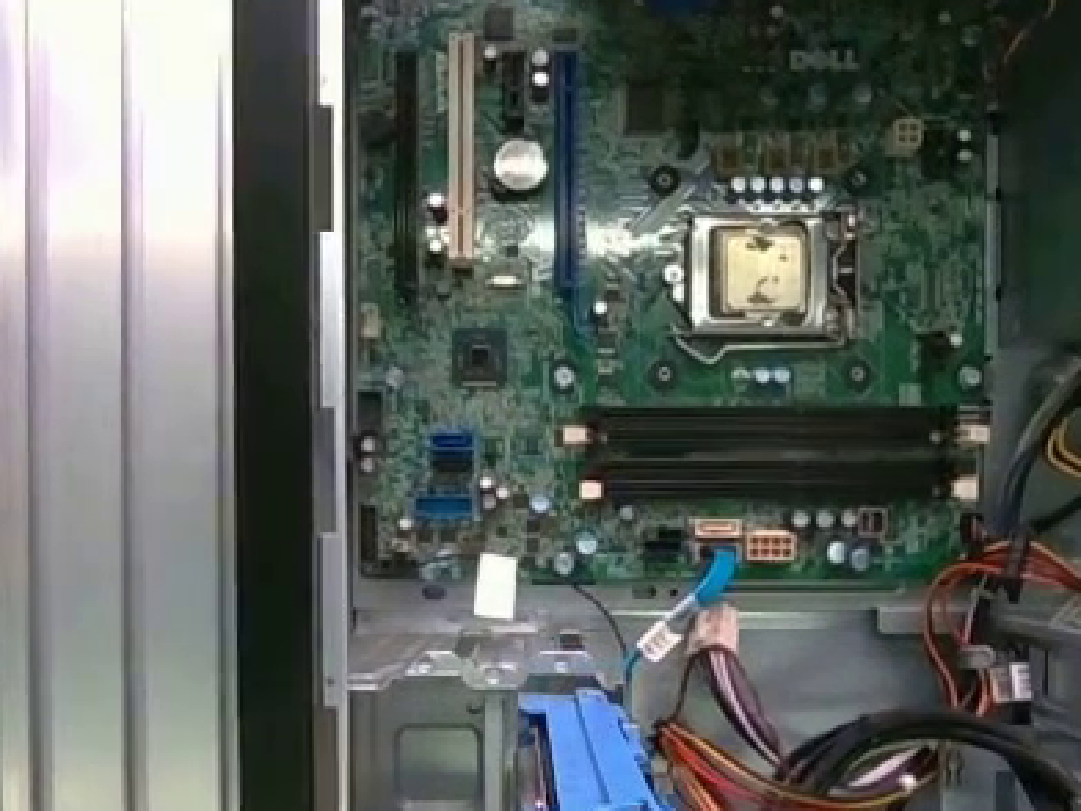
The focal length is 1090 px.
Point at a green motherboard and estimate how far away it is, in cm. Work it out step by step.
Position in the image: (668, 249)
Endpoints: (668, 15), (668, 577)
Span in pixels = 577 − 15 = 562 px
Physical span ≈ 21.9 cm
Depth = focal length × physical span / span in pixels = 1090 × 21.9 / 562 = 42.5 cm
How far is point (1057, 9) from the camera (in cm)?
38.1
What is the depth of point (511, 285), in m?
0.424
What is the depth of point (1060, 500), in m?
0.433
